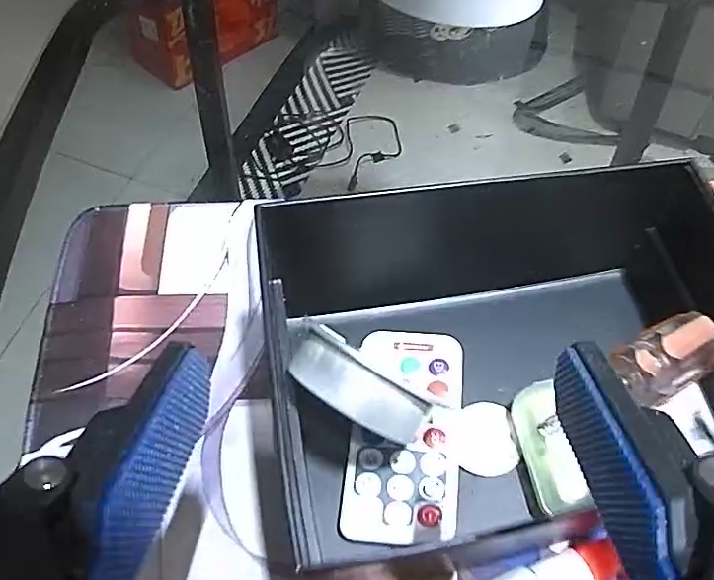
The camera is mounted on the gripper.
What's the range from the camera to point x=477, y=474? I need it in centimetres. 21.5 centimetres
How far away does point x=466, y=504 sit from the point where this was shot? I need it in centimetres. 20.9 centimetres
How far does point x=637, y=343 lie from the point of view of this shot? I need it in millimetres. 203 millimetres
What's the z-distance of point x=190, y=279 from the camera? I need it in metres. 0.267 metres
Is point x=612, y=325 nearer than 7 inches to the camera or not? no
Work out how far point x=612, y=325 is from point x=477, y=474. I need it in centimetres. 9.5 centimetres
